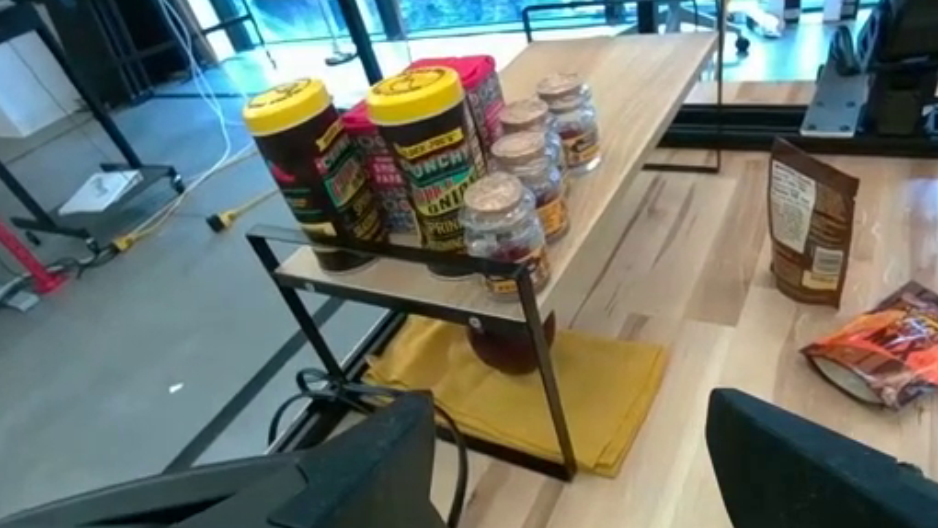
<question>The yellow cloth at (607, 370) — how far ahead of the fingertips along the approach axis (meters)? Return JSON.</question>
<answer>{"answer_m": 0.321}</answer>
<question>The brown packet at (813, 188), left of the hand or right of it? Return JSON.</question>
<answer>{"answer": "right"}</answer>
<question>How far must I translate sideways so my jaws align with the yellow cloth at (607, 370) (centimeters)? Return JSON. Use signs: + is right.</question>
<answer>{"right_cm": 6.7}</answer>
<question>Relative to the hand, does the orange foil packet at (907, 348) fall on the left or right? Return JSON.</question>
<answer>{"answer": "right"}</answer>
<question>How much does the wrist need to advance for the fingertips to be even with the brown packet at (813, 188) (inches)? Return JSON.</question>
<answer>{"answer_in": 12.7}</answer>
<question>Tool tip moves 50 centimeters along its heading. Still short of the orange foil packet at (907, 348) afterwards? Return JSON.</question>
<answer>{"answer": false}</answer>
